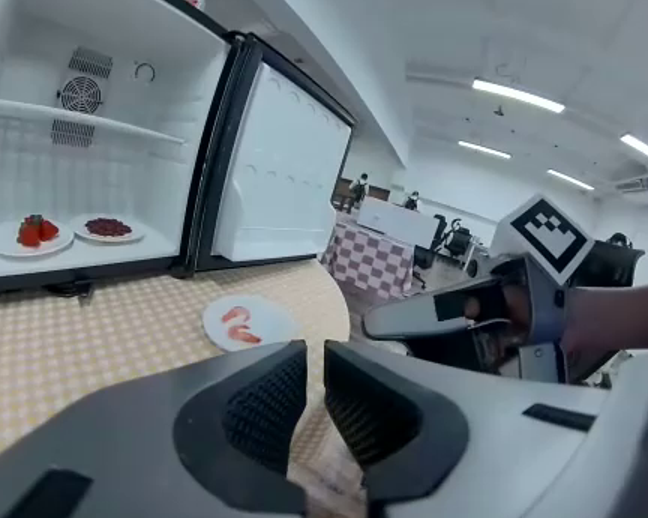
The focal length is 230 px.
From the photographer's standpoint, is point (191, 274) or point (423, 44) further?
point (423, 44)

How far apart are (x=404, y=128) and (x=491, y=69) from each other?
209.2 cm

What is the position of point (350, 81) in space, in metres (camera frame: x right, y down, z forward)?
(0.301, -1.876, 1.978)

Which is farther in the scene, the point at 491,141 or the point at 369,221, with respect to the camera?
the point at 491,141

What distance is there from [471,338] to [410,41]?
403.2 cm

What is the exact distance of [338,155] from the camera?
61.0 centimetres

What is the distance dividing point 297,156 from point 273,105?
13.8 cm

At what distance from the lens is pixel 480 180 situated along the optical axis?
16.268ft

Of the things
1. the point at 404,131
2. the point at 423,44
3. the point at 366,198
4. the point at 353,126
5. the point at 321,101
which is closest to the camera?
the point at 321,101

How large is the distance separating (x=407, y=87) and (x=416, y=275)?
3519mm

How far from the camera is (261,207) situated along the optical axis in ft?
1.570

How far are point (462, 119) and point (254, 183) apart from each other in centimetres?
559.4

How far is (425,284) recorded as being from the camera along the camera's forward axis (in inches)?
129.69

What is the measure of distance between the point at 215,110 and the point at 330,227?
427 millimetres

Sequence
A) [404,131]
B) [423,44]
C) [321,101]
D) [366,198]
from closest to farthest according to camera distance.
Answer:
1. [321,101]
2. [366,198]
3. [423,44]
4. [404,131]

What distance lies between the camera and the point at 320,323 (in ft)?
1.446

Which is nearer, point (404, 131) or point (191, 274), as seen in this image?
point (191, 274)

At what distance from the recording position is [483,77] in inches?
99.53

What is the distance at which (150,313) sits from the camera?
0.999ft

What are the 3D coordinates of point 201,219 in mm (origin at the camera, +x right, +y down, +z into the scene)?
(-224, -67, 378)

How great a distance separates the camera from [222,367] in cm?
8.3

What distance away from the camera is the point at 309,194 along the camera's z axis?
0.588m

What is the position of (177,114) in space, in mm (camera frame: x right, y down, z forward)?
(-296, -283, 348)
